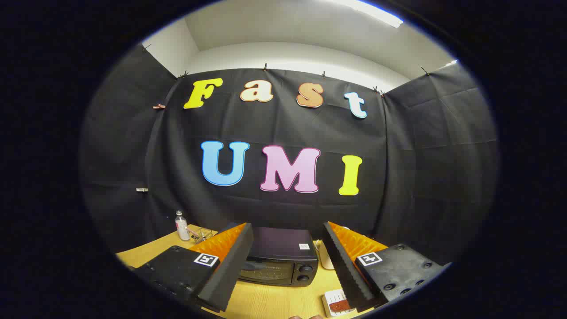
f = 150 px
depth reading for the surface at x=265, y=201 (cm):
82.5
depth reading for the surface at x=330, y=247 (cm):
10.1
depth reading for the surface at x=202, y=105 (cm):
83.1
